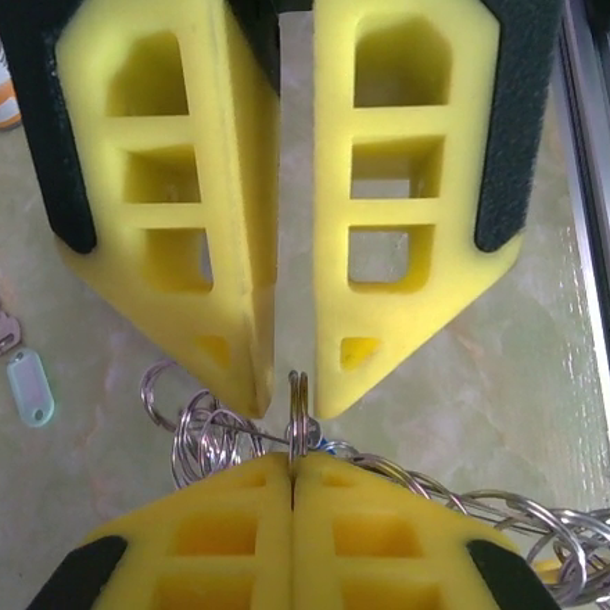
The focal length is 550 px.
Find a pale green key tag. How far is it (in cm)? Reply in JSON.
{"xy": [27, 375], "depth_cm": 32.4}
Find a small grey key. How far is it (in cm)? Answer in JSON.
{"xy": [4, 338], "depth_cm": 33.7}
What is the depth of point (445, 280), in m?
0.07
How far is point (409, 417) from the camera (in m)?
0.27
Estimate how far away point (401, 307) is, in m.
0.07
